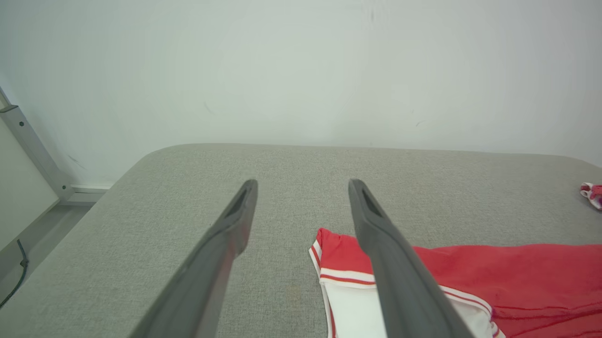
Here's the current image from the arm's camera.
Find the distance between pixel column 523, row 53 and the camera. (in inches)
21 inches
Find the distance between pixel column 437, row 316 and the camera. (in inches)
2 inches
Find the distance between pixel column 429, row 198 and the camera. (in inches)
14 inches
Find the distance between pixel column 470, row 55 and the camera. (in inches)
21 inches
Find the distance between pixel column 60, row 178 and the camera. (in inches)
27 inches
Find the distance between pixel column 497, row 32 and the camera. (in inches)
20 inches
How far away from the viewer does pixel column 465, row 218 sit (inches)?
12 inches
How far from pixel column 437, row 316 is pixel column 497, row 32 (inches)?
28 inches
